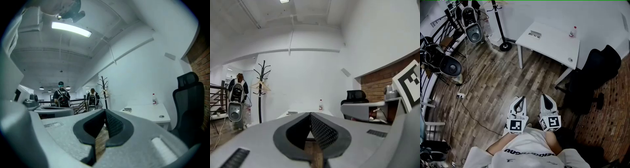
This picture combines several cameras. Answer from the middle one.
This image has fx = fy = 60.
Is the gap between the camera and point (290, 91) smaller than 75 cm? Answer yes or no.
No.
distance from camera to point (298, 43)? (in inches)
Approx. 56.5 in.
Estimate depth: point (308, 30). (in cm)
Approx. 151.0 cm.
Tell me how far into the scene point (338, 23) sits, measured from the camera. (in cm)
Approx. 146.4 cm.
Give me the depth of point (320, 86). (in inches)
Approx. 53.9 in.
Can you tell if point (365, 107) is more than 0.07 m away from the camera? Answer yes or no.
Yes.
